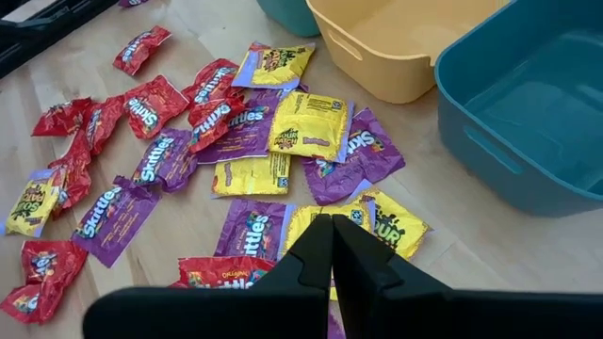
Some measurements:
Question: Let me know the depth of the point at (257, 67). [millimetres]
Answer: 355

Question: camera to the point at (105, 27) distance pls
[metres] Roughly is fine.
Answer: 0.49

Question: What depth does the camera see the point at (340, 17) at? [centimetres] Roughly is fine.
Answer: 32

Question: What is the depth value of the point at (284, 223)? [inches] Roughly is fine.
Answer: 10

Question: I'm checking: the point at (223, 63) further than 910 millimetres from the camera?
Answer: No

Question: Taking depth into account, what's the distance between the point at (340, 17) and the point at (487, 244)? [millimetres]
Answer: 255

